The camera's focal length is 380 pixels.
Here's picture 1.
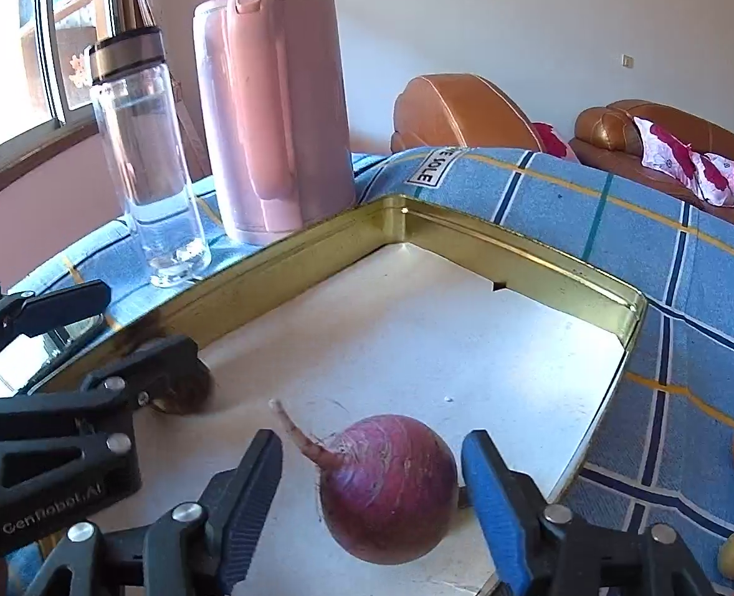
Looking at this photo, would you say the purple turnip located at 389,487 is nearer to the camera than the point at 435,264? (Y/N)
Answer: Y
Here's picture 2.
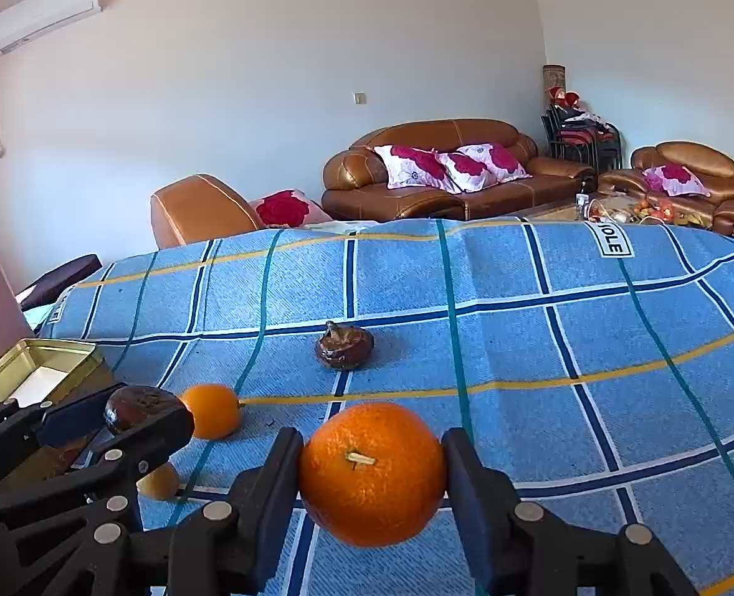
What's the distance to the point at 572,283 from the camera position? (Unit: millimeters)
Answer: 273 mm
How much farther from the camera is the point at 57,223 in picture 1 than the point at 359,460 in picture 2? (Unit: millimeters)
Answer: 998 mm
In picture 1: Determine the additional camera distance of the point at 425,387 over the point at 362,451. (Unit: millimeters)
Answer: 79 mm
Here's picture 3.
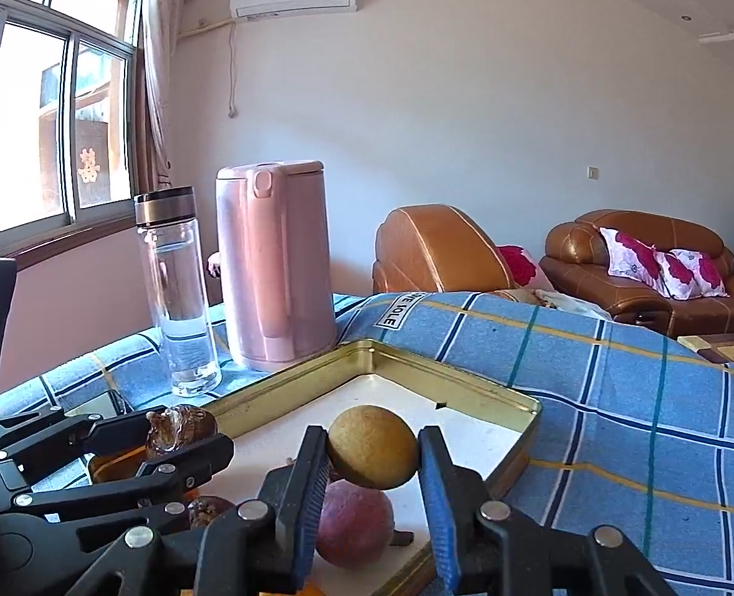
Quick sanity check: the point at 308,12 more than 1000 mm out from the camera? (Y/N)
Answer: Y
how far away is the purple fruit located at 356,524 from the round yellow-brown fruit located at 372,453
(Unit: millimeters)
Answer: 95 mm
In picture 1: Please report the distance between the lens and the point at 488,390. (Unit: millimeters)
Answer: 182 mm
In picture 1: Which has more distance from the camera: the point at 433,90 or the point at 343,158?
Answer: the point at 433,90
